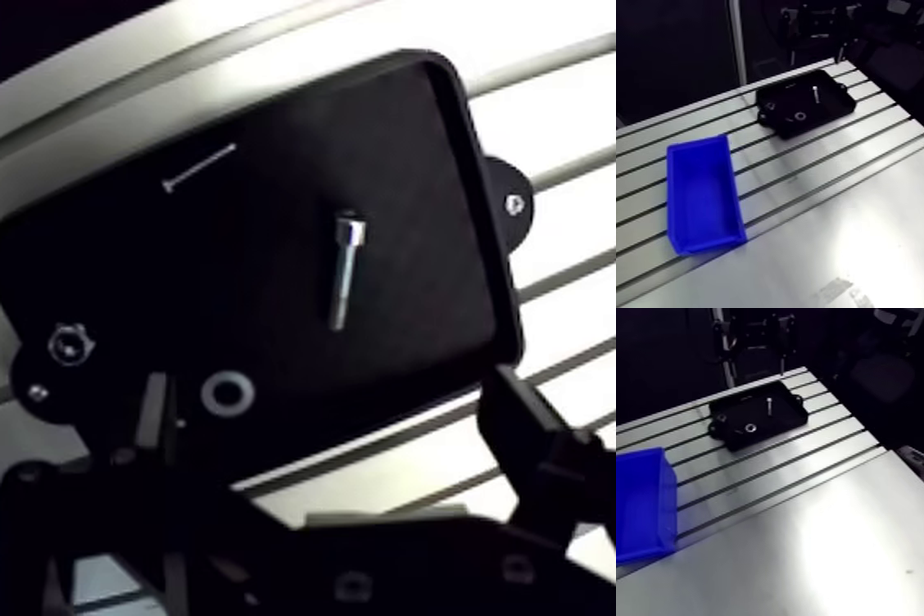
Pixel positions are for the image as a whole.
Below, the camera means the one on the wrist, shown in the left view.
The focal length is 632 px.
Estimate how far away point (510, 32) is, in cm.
22.0
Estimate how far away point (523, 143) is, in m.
0.24
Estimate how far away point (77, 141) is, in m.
0.24
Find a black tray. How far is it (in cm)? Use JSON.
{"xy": [416, 179], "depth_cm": 24.1}
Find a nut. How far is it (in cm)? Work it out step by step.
Position in the image: (72, 341)
Opposite edges: (50, 334), (90, 354)
Size in the image = √((90 − 50)² + (354 − 334)²) = 45 px
Actual size ≈ 1.9 cm
Distance from the camera = focal length × actual size ÷ size in the image = 632 × 1.9 ÷ 45 = 26.7 cm
